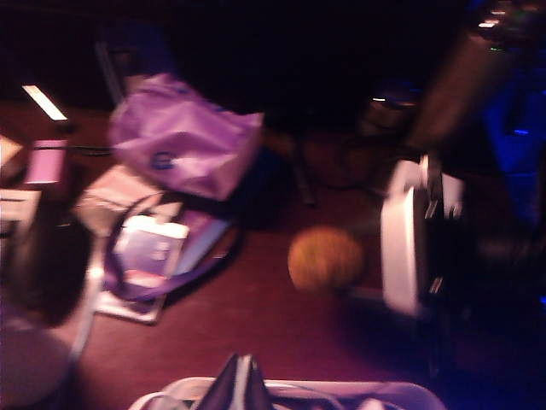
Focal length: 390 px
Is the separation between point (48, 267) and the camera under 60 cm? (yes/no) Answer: yes
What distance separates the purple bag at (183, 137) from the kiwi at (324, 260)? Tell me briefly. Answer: approx 18.9 cm
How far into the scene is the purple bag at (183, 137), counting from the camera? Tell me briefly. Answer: About 39.1 cm from the camera.
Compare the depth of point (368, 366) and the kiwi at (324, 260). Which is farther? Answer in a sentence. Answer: Point (368, 366) is further.
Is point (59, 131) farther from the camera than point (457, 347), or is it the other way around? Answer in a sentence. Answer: The more distant is point (59, 131).
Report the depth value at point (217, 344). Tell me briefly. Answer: Approximately 38.0 cm.
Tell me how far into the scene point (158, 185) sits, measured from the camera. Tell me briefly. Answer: Close to 44.5 cm.
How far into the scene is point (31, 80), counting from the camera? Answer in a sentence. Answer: It's 48.0 cm away.
